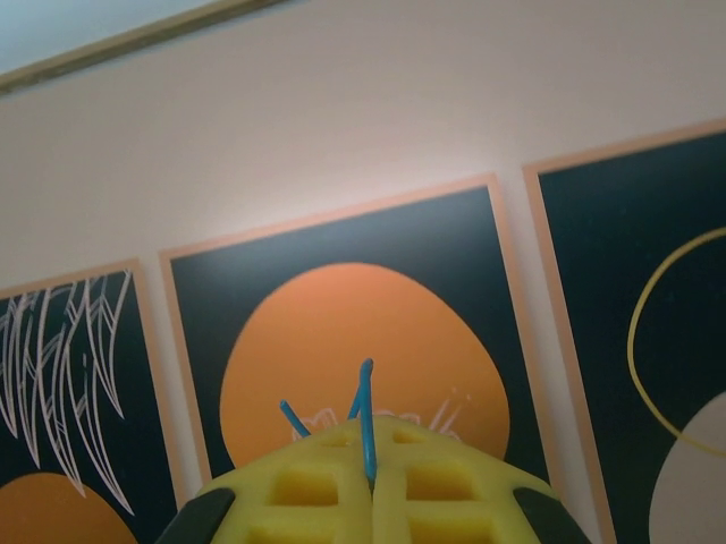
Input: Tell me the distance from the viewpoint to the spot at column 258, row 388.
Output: 42.2 cm
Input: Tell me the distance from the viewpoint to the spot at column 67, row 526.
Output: 45.7 cm
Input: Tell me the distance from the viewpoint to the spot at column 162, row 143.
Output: 43.7 cm
